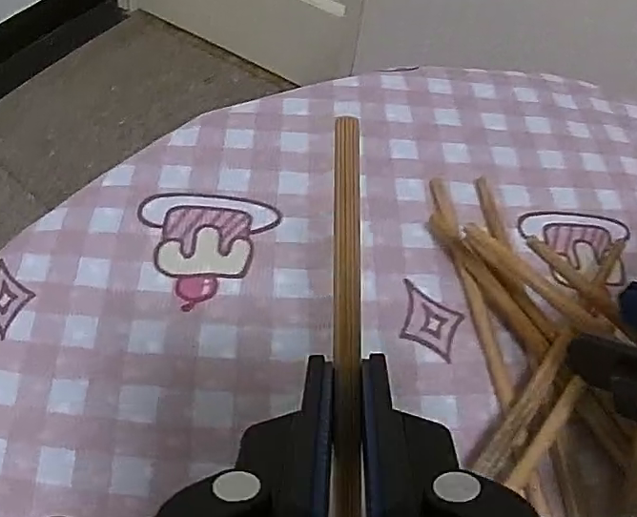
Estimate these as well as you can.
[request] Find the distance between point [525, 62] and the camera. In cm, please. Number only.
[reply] 46.7
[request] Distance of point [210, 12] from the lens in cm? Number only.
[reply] 138.0
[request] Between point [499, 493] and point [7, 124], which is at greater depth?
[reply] point [7, 124]
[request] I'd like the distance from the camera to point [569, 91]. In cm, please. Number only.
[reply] 29.9
